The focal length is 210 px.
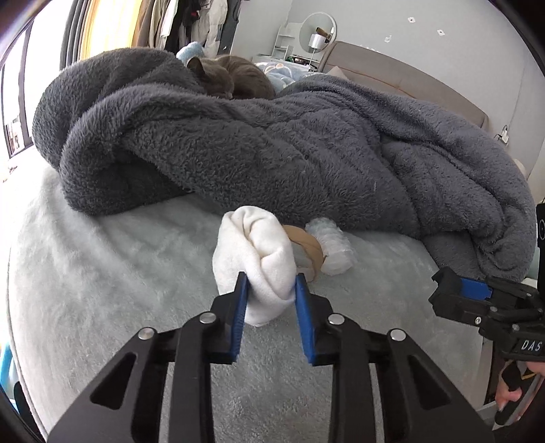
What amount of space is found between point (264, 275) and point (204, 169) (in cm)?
9.5

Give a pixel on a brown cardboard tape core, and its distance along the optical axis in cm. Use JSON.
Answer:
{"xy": [307, 245], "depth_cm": 15.0}

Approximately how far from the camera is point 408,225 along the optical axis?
10.06 inches

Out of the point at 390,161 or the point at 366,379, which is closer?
the point at 366,379

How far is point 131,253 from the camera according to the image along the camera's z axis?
14.6cm

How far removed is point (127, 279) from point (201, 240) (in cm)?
7.5

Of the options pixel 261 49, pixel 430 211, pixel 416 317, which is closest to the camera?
pixel 416 317

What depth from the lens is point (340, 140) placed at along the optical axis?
237mm

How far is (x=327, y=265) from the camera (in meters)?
0.172

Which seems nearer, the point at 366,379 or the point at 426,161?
the point at 366,379

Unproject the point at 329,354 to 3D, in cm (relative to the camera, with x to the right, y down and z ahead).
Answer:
(2.0, 4.5, 6.1)

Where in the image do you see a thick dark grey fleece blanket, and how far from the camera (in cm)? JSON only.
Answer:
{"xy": [273, 143], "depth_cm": 20.2}

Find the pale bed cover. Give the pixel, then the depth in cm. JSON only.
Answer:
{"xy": [102, 273], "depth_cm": 12.1}

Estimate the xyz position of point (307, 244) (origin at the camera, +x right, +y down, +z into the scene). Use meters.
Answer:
(0.027, 0.013, 0.151)

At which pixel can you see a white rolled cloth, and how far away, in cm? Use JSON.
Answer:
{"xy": [254, 245], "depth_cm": 12.3}

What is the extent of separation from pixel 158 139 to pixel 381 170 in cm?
24.7

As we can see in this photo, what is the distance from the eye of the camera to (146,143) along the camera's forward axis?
129mm

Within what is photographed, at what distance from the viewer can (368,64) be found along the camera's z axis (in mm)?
1235

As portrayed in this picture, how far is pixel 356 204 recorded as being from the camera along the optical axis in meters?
0.217

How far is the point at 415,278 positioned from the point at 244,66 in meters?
0.498

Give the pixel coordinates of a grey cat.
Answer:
(232, 77)

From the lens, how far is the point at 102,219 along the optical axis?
16.0cm
